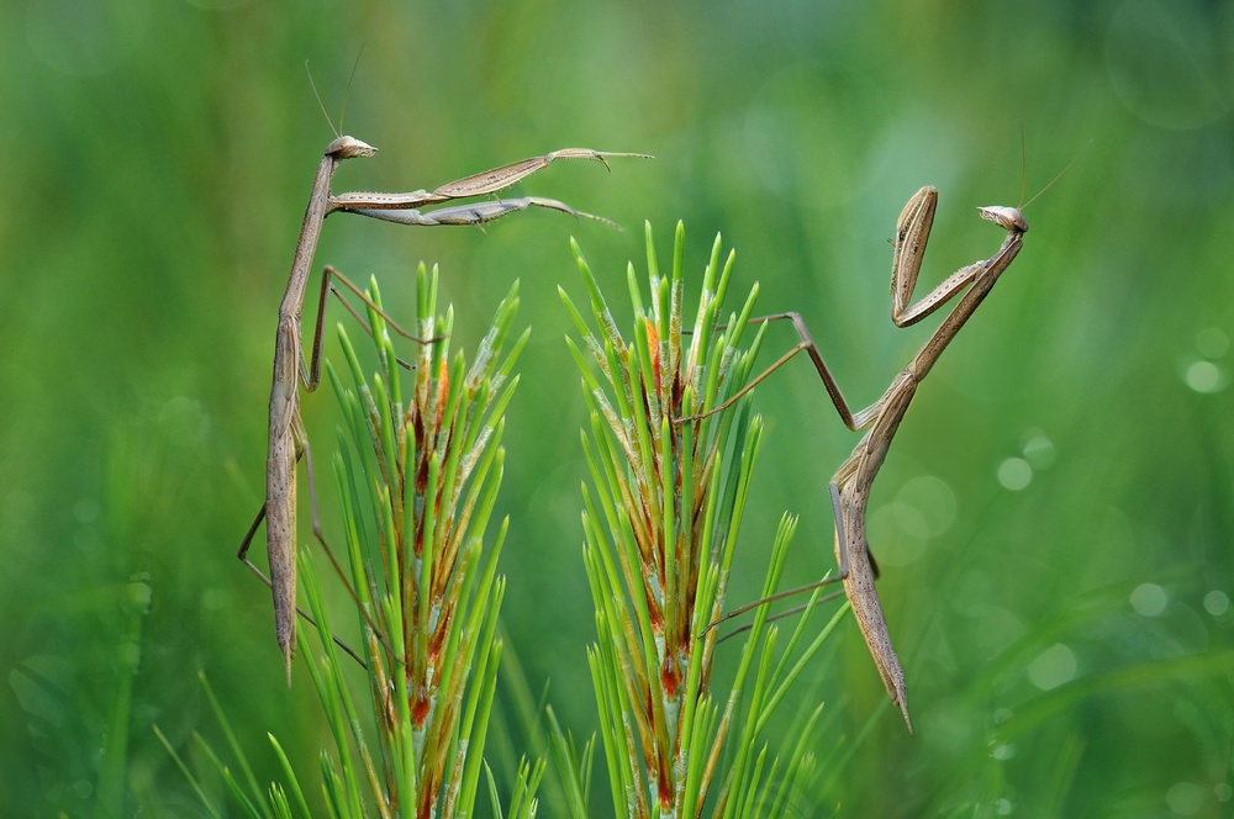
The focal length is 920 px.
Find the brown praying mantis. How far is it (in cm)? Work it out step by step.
Pixel: (890, 408)
Endpoints: (910, 729), (934, 191)
Size in the image = √((934 - 910)² + (729 - 191)²) = 539 px
Real size ≈ 8.0 cm
Depth = focal length · real size / size in the image = 920 · 8.0 / 539 = 13.7 cm
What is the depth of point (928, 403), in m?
0.146
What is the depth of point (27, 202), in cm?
15.0
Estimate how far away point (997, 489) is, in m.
0.133
